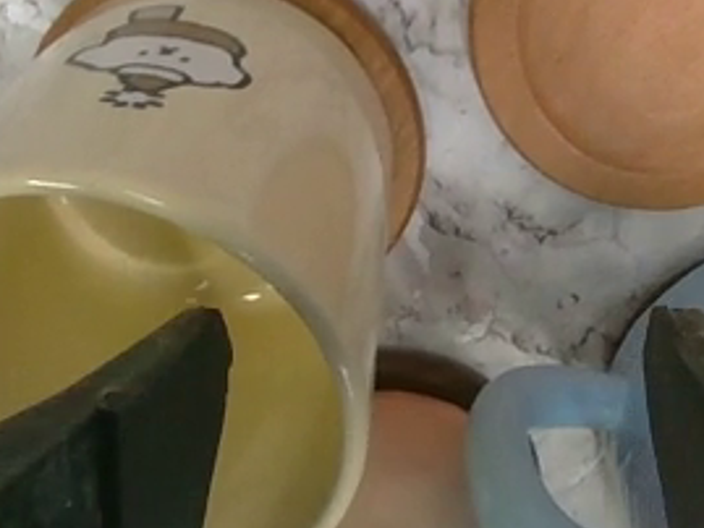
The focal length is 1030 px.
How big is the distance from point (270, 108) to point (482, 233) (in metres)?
0.093

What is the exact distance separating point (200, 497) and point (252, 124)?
0.191 ft

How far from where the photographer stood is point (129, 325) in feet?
0.782

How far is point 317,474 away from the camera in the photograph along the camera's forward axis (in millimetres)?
164

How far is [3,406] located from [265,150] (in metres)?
0.075

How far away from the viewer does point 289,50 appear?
0.649 feet

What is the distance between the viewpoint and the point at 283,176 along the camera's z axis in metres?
0.157

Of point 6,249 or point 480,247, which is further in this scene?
point 480,247

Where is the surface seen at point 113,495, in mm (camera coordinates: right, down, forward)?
(-23, 22, 105)

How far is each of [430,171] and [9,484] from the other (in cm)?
16.7

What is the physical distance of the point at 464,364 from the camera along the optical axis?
0.888ft

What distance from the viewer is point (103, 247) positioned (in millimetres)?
246

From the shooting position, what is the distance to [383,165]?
0.223m

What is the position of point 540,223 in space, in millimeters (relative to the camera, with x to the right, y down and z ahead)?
(46, -10, 248)

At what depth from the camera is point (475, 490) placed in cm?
20.9

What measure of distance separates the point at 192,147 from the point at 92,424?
0.180 ft

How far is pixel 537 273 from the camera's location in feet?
0.838

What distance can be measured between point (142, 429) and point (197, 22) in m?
0.099

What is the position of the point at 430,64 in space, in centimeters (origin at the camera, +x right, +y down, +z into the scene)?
(1.8, -4.5, 23.0)
